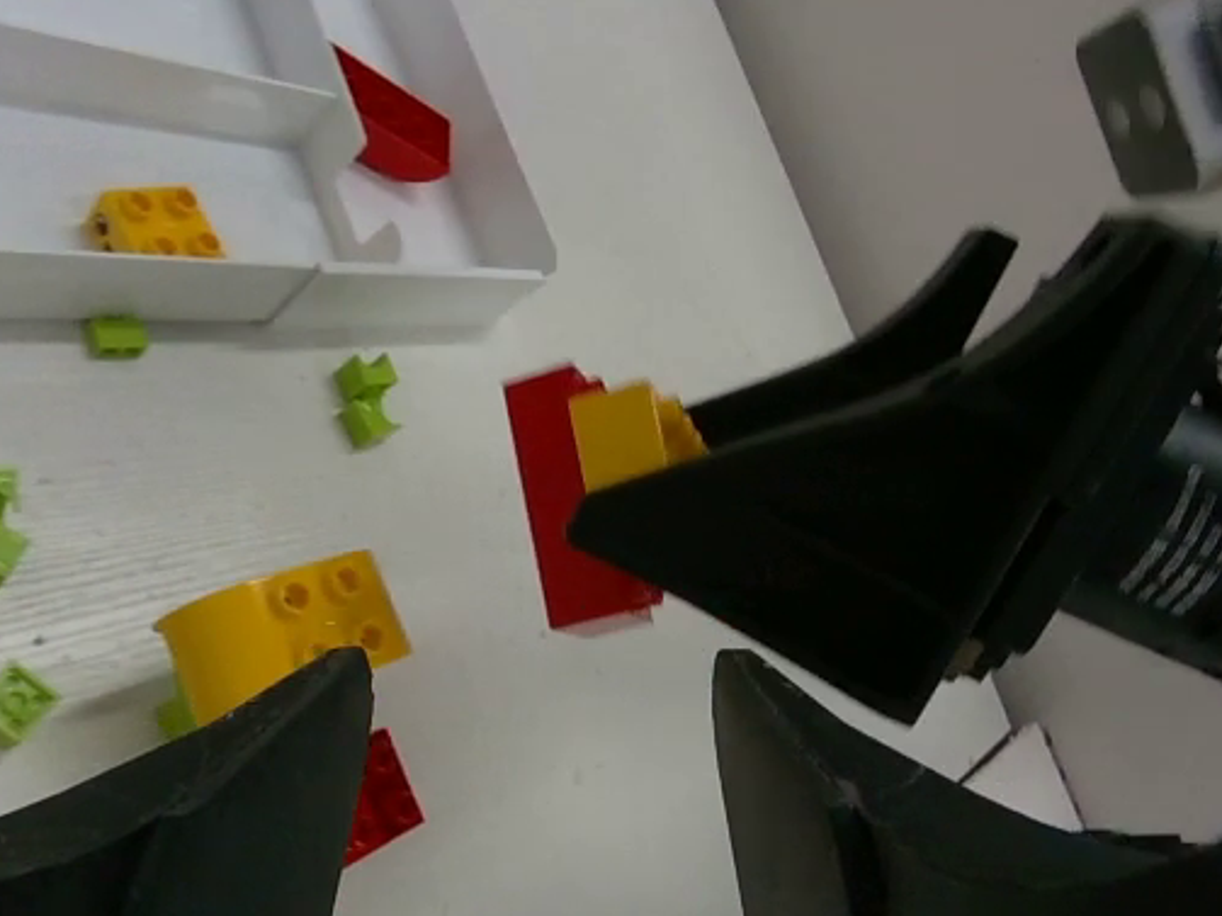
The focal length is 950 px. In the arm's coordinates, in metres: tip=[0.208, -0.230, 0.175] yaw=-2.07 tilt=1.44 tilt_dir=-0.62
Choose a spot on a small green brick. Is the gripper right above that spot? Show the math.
Small green brick: pixel (15, 698)
Where the gripper would land: (143, 848)
Offset right in the image ≈ -0.044 m
Offset up in the image ≈ 0.029 m
Image right, in the arm's axes = (cos(yaw), sin(yaw)) = (cos(-2.07), sin(-2.07)) = (-0.479, -0.878)
Image up, in the arm's axes = (-sin(yaw), cos(yaw)) = (0.878, -0.479)
Move = offset right · image right + offset up · image up = -0.044 · (-0.479, -0.878) + 0.029 · (0.878, -0.479) = (0.047, 0.025) m
New position = tip + move = (0.208, -0.230) + (0.047, 0.025) = (0.255, -0.205) m
Length of the move = √(0.047² + 0.025²) = 0.053 m
Lined up (within 0.02 m)? 0.053 ≥ 0.02, so no
